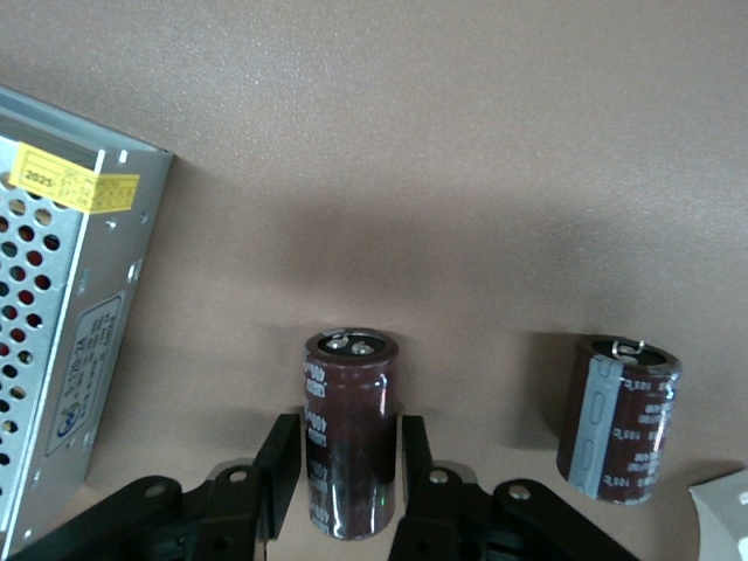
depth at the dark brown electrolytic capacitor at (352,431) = 5.2 in
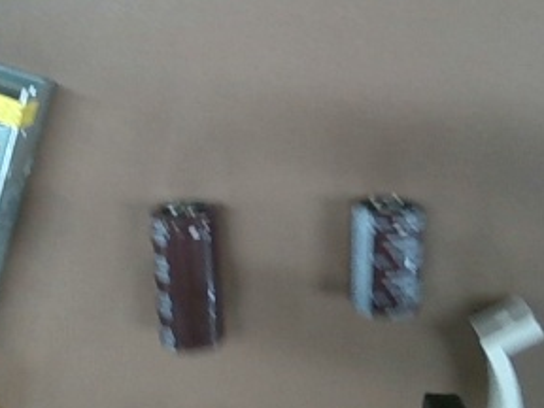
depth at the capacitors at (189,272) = 12.5 in
